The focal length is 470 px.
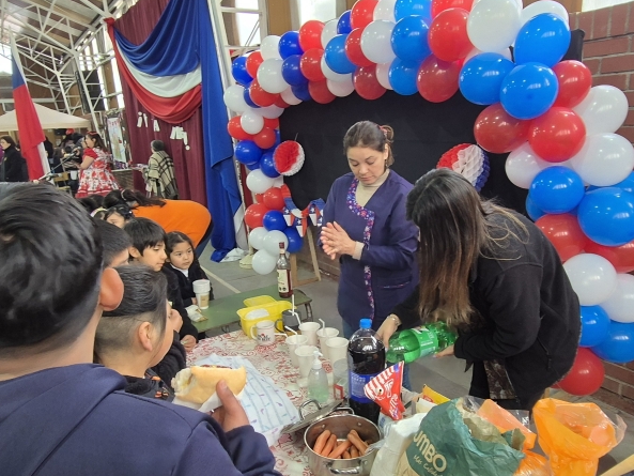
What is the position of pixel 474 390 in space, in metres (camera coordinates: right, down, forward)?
(0.60, 0.58, 1.76)

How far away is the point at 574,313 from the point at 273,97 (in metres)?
3.21

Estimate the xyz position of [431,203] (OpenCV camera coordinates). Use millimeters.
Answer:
(315, -93, 1300)

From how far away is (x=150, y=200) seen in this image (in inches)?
148

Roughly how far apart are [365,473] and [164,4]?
6.89 m

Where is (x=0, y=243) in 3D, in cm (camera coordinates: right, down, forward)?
(-36, 1, 55)

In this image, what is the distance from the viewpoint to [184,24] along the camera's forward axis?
19.1ft

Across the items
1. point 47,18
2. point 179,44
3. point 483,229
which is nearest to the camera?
point 483,229

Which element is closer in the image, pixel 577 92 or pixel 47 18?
pixel 577 92

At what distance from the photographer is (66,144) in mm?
12014

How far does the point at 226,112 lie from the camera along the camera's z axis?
17.7ft

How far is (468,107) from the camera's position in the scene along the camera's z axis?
9.56 ft

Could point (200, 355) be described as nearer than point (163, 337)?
No

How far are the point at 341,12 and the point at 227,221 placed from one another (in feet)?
9.50

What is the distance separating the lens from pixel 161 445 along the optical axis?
0.55 meters

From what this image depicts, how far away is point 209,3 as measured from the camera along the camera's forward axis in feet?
17.4

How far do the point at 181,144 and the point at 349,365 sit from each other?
20.9 ft

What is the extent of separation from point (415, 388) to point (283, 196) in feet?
7.89

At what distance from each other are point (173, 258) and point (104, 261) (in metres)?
2.02

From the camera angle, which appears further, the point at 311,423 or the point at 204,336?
the point at 204,336

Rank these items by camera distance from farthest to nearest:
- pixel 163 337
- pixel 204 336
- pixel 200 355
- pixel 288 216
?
pixel 288 216
pixel 204 336
pixel 200 355
pixel 163 337

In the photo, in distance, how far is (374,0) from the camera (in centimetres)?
296

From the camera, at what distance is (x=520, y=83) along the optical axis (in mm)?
2048
